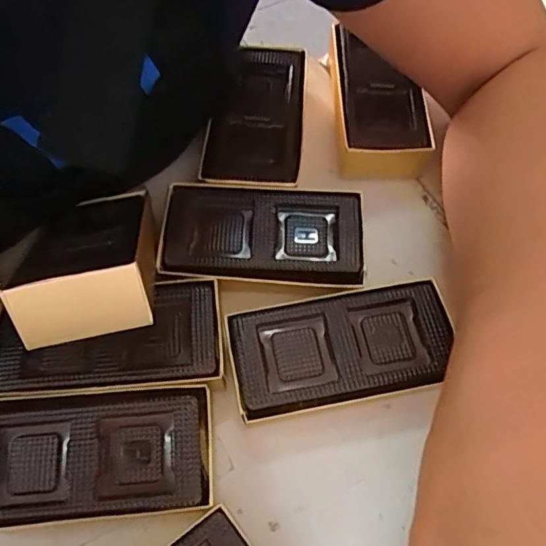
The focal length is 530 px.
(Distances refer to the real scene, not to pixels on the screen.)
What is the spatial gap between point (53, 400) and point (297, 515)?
0.437 ft

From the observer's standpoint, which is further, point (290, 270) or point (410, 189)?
point (410, 189)

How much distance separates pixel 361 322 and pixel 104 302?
0.13 metres

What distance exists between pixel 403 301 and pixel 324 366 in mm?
56

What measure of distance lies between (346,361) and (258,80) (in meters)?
0.20

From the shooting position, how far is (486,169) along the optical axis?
10.72 inches

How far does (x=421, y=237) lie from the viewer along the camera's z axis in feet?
1.09

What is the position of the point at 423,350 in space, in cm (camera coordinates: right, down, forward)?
(7.7, 4.0, 27.0)

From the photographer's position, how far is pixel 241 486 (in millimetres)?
267

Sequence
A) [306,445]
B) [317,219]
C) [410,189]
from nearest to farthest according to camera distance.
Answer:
[306,445]
[317,219]
[410,189]

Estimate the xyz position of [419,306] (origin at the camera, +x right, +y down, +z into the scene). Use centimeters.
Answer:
(7.8, 1.8, 27.8)

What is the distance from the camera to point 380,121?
13.21 inches

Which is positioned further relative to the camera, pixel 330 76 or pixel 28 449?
pixel 330 76

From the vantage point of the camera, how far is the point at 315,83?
0.39m

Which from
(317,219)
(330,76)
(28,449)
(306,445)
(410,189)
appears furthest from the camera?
(330,76)

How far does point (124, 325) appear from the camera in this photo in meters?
0.23

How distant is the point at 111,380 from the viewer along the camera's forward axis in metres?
0.26

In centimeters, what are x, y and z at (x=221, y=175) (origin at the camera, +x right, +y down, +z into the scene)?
(-3.1, -5.9, 31.6)

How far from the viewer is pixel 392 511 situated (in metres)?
0.26

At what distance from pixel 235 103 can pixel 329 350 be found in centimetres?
17.4

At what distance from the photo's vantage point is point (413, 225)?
336mm

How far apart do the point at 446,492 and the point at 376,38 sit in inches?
9.22

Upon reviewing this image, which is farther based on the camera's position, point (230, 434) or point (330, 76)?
point (330, 76)
